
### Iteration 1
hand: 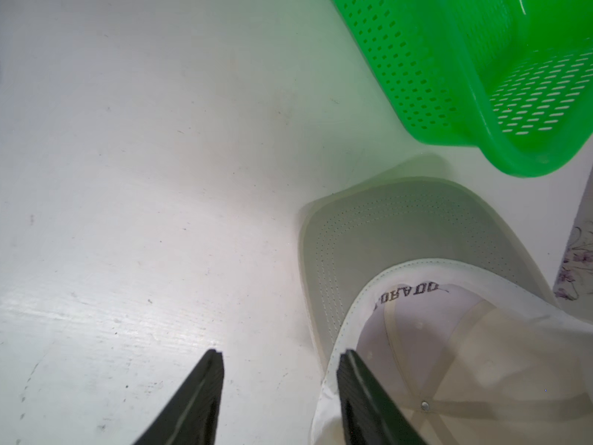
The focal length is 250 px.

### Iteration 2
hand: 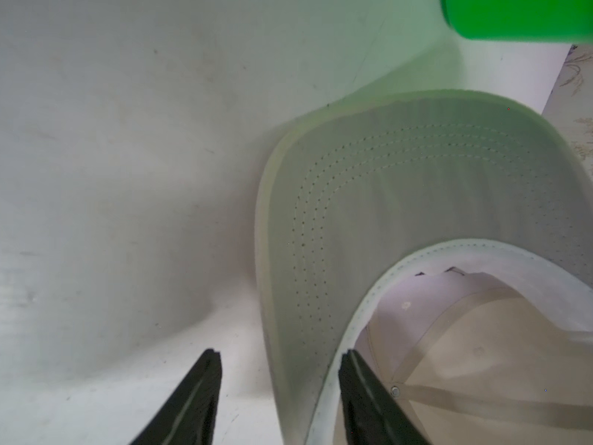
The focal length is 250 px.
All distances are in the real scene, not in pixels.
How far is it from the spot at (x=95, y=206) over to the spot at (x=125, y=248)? 1.6 centimeters
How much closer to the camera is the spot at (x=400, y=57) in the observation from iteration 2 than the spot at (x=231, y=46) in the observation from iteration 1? 5.7 centimeters
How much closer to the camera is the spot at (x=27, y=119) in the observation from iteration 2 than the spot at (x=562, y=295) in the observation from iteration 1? 38.6 centimeters
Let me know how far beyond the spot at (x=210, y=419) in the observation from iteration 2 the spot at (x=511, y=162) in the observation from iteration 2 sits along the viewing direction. 3.5 centimeters
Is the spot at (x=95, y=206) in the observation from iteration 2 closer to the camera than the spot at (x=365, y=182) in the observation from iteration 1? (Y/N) Y
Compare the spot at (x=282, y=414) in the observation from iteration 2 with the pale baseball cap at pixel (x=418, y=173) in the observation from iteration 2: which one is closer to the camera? the spot at (x=282, y=414) in the observation from iteration 2
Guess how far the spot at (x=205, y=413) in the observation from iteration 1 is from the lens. 7.6 centimeters
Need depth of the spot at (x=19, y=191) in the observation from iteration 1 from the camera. 15.1 centimeters
